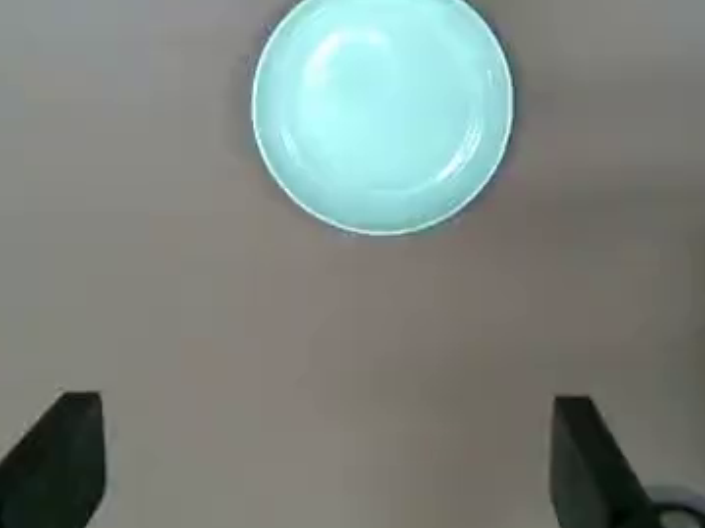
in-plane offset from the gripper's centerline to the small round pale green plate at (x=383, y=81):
Right 0.4 inches, up 2.2 inches.
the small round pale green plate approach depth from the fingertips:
17.5 inches.
